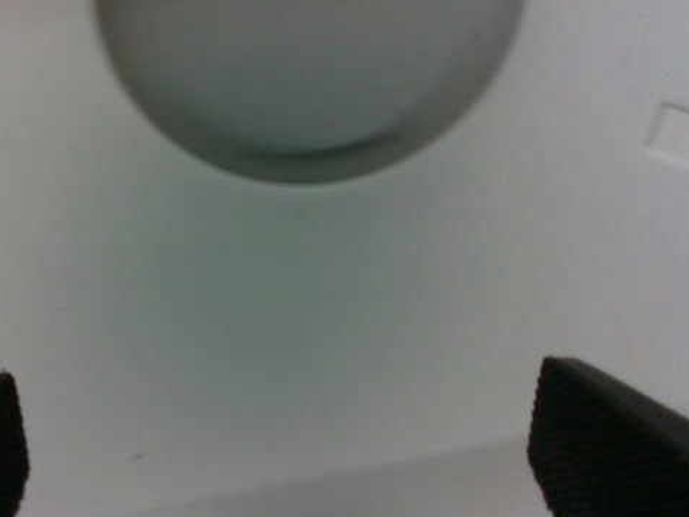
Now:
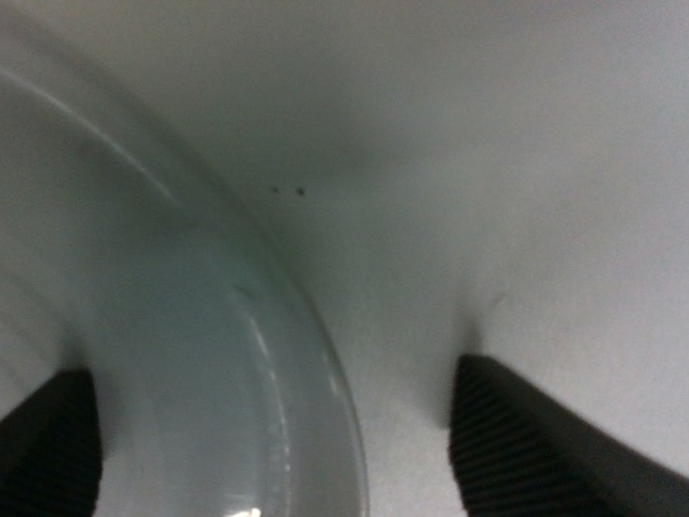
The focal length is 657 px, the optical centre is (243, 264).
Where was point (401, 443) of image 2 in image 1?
[529, 23]
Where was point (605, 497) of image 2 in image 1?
on the gripper
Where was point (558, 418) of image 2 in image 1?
on the gripper
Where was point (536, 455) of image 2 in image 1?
on the gripper
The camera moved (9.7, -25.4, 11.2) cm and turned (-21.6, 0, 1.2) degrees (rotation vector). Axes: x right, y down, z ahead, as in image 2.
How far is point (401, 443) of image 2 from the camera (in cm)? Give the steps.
Match in image 1: (529, 23)
Lens distortion: small
Corrected for the turn = (529, 23) rotated by (21.6, 0, -1.2) degrees = (594, -331)
Parallax in y = -331 - 443 = -774 px
Pixels from centre = -331 - 264 = -595 px
Depth = (focal length * move down - pixels from centre * move ahead) / parallax = (657 * (-25.4) - (-595) * 11.2) / (-774) = (-16687.8 - (-6664)) / (-774) = -10023.8 / (-774) = 13.0 cm
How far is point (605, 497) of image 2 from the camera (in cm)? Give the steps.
Match in image 1: it moves with the camera, so can't triangulate
Estimated depth: about 8.1 cm
